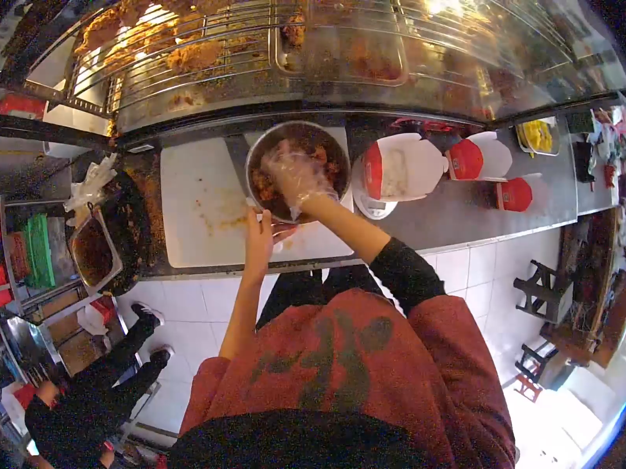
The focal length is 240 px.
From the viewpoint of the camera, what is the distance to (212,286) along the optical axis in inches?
55.80

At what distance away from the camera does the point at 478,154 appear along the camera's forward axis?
41.0cm

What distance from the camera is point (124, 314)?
4.030 feet

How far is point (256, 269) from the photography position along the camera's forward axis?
1.239 ft

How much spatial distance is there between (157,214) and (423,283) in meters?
0.566

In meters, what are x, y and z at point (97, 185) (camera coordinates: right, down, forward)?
(-0.532, -0.121, 0.406)

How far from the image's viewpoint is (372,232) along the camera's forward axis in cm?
34.2

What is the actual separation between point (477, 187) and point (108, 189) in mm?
967

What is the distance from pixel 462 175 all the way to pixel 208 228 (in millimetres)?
602

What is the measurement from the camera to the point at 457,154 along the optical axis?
0.457 metres

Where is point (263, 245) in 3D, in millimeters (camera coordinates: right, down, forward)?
(-82, 19, 397)

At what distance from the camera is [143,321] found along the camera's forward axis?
1282mm

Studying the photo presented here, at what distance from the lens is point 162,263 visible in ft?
1.655

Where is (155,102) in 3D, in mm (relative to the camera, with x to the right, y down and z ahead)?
(-307, -261, 344)

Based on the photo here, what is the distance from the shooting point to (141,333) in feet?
4.156

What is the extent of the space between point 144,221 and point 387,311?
1.776 feet

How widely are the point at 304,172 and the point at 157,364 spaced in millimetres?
1791
